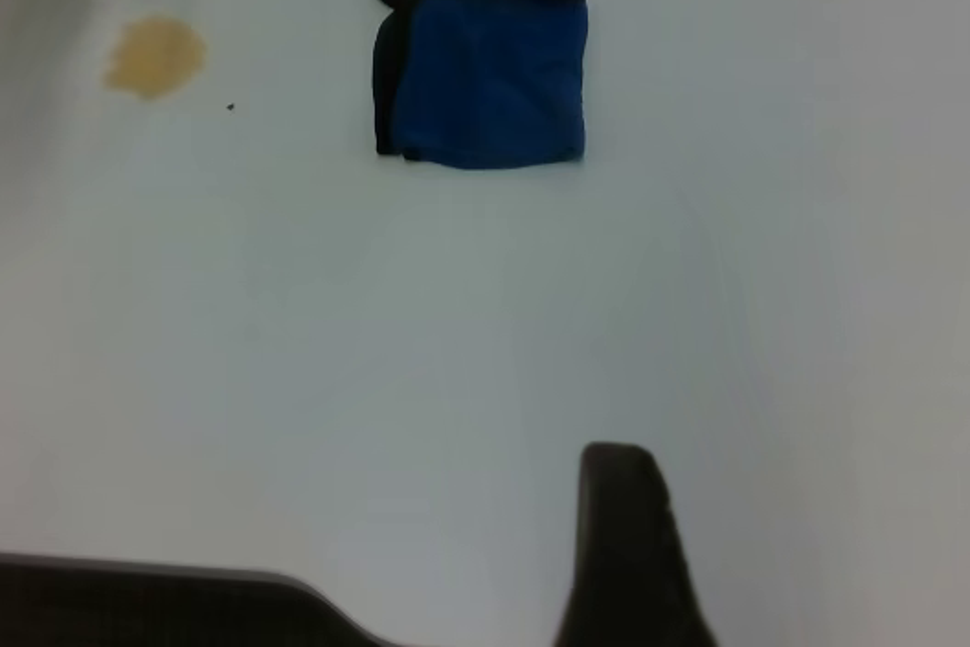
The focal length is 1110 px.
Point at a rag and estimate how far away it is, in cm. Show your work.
Location: (484, 74)
Opposite edges: (374, 68), (582, 74)
Span in pixels = sqrt((582 - 374)^2 + (74 - 68)^2) = 208 px
Real span: about 10.8 cm
Distance = focal length * real span / span in pixels = 1110 * 10.8 / 208 = 57.6 cm
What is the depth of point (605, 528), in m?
0.105
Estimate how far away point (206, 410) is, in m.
0.502
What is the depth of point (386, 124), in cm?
56.6
